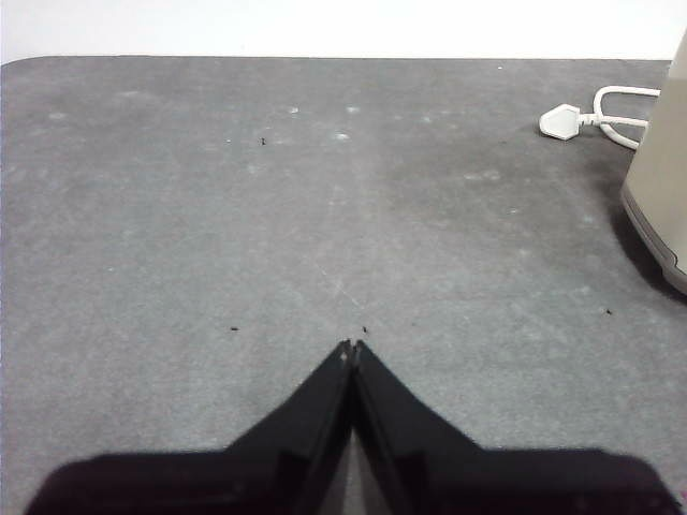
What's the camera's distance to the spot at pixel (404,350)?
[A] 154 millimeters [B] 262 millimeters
[B] 262 millimeters
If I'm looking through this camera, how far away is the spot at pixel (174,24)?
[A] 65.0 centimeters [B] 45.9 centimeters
[A] 65.0 centimeters
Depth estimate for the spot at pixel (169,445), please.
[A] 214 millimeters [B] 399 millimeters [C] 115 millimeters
[A] 214 millimeters
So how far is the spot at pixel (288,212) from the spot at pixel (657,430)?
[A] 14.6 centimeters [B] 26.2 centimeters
[B] 26.2 centimeters
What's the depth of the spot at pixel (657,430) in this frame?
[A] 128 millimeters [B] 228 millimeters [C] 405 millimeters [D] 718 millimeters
[B] 228 millimeters
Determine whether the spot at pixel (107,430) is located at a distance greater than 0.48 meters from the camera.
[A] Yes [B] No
[B] No
